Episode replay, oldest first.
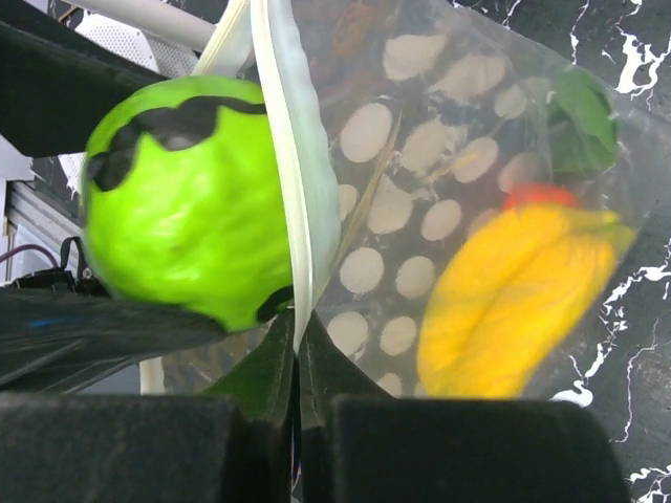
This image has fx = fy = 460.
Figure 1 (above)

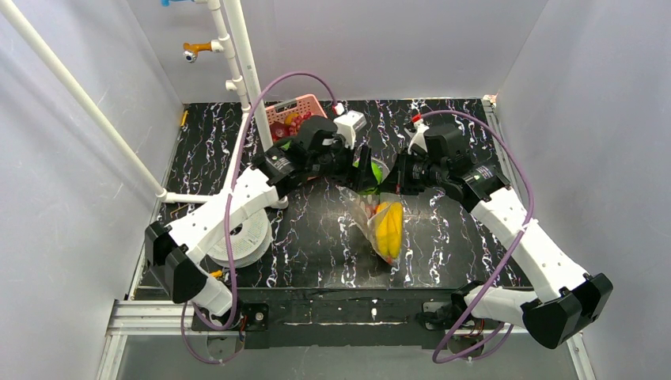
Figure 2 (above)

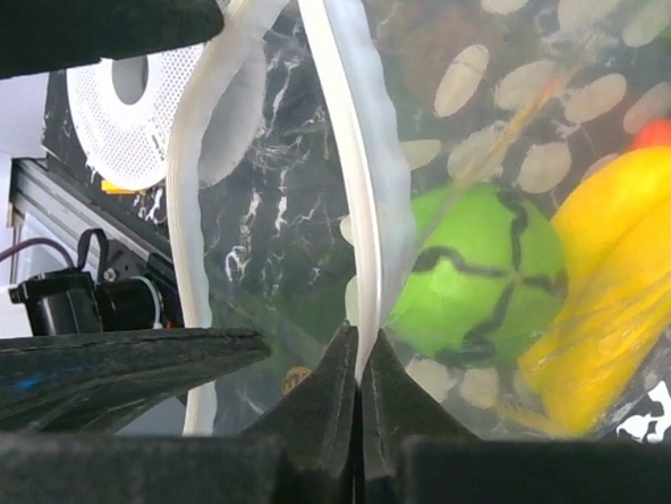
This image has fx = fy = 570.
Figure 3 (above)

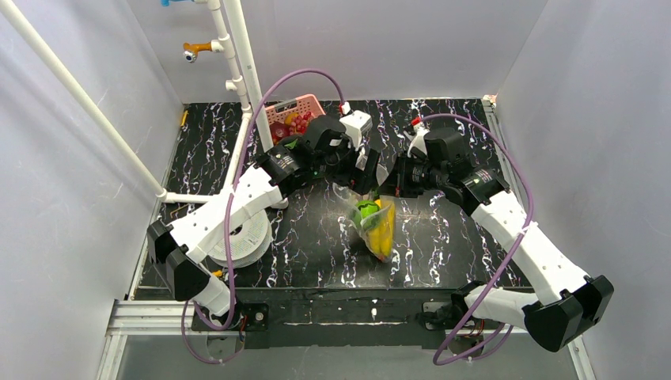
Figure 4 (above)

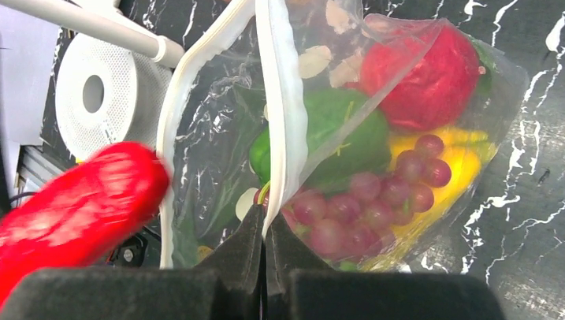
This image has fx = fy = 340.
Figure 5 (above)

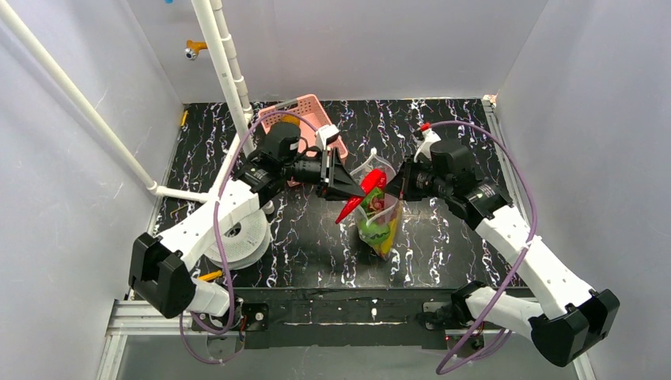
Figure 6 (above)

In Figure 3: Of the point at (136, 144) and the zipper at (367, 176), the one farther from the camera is the point at (136, 144).
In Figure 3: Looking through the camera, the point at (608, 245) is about 0.23 meters away.
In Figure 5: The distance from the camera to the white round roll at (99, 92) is 0.48 meters.
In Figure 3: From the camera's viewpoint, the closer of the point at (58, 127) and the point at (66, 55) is the point at (66, 55).
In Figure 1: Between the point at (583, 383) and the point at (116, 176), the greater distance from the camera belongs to the point at (583, 383).
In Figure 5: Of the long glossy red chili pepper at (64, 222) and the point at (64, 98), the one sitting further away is the point at (64, 98).
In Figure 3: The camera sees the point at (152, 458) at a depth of 0.03 meters.
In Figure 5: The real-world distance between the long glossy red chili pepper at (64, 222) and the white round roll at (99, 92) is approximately 0.44 meters.
